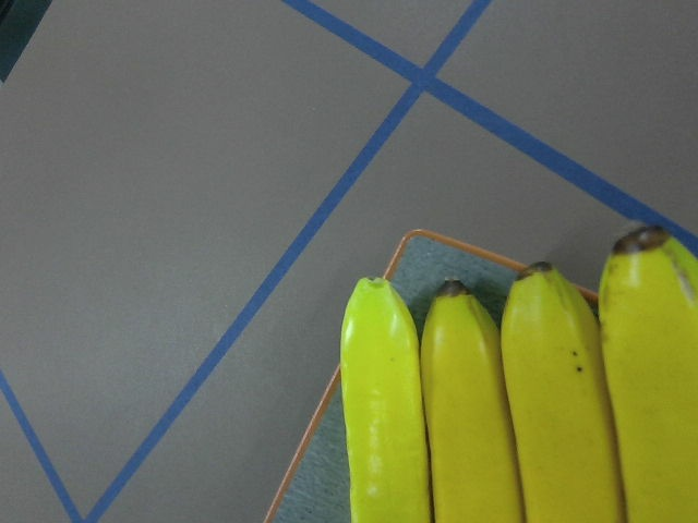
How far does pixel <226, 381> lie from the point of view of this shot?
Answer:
About 34.7 centimetres
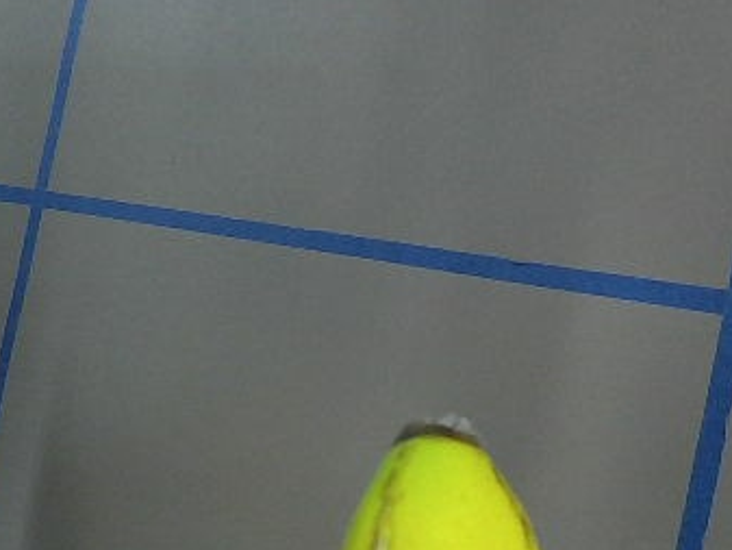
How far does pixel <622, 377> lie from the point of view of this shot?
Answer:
About 41.8 centimetres
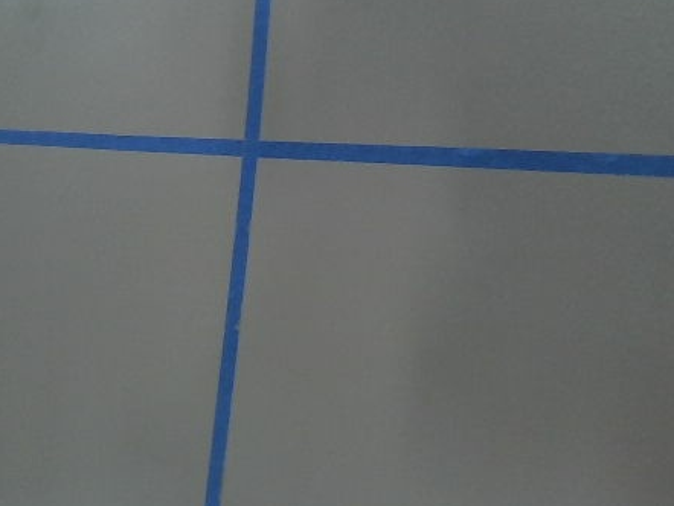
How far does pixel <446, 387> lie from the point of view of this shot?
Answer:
About 36.8 centimetres
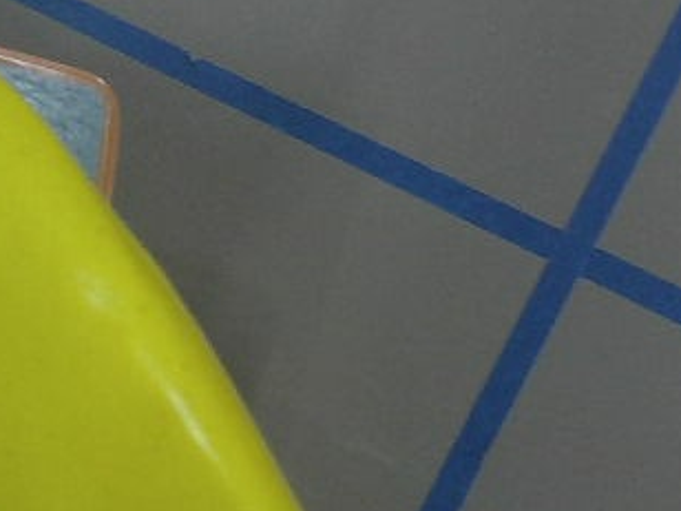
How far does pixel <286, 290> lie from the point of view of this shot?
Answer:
About 32.7 centimetres
